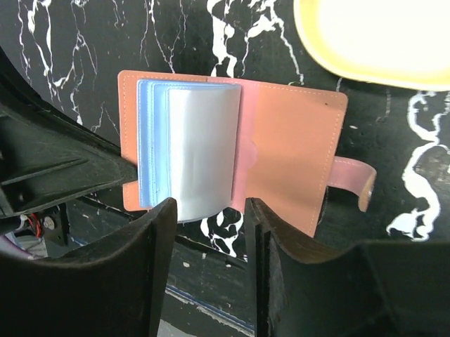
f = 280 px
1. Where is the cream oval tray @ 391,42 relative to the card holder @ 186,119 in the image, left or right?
right
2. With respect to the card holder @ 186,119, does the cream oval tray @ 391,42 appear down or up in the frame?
up
